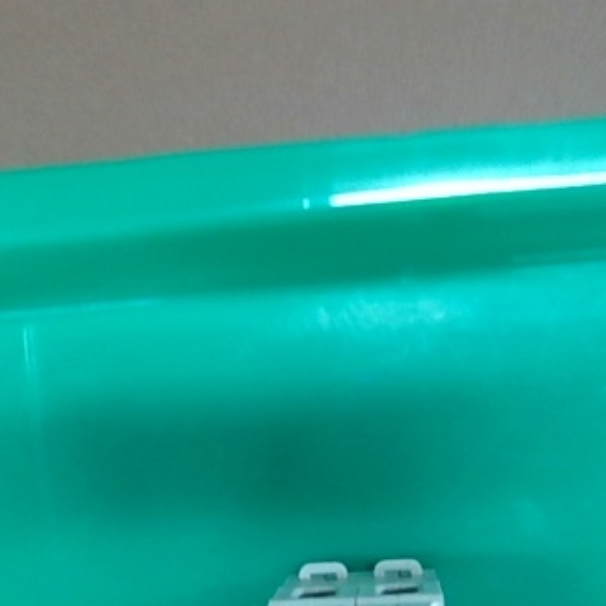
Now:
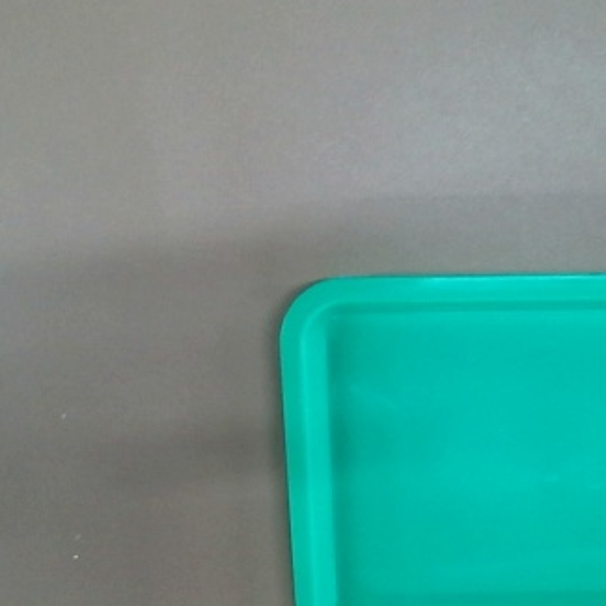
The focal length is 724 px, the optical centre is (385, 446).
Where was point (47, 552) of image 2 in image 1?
out of view
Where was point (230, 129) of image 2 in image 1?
out of view
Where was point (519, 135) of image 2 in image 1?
out of view
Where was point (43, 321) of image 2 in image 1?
out of view
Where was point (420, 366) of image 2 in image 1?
[13, 456]
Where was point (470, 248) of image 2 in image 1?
[97, 146]
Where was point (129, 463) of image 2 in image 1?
out of view
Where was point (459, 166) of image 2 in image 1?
out of view
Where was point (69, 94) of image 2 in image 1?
out of view
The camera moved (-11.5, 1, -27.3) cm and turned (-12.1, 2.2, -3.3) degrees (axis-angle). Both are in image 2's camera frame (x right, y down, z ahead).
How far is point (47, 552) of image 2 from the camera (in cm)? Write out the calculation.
In image 1: out of view, so can't triangulate
Depth by eye ≈ 47.5 cm
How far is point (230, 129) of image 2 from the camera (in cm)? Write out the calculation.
In image 1: out of view, so can't triangulate
Depth by eye ≈ 39.2 cm
